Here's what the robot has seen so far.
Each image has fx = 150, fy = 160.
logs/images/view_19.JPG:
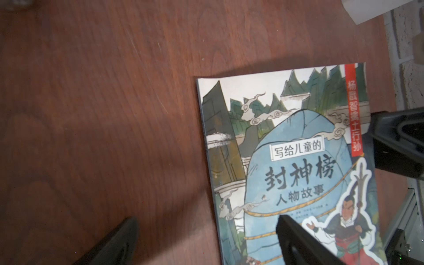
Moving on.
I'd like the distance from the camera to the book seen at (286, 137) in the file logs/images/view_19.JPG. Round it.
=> Close to 0.15 metres.
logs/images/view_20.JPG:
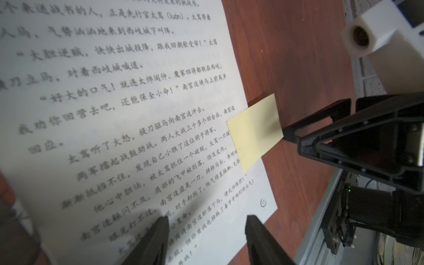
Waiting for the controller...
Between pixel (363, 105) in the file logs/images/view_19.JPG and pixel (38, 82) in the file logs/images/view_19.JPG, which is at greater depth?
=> My answer is pixel (363, 105) in the file logs/images/view_19.JPG.
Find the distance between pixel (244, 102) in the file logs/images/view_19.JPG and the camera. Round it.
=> About 0.14 metres from the camera.
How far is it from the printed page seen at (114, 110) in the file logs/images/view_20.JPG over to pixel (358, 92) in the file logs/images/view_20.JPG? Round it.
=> About 0.60 metres, straight-line.
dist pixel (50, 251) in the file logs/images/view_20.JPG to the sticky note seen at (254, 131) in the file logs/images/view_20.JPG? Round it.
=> Approximately 0.16 metres.
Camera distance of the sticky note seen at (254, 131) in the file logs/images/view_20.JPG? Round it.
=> Around 0.16 metres.
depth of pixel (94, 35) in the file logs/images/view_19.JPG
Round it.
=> Looks like 0.09 metres.
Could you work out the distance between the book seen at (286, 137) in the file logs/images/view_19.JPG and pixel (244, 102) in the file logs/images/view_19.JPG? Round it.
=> approx 0.06 metres
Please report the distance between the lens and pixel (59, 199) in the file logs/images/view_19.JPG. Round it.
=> 0.08 metres, roughly.
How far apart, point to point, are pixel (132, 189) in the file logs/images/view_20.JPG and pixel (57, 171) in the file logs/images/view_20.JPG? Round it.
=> Best guess: 0.04 metres.
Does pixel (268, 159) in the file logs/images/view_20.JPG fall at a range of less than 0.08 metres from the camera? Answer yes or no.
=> no
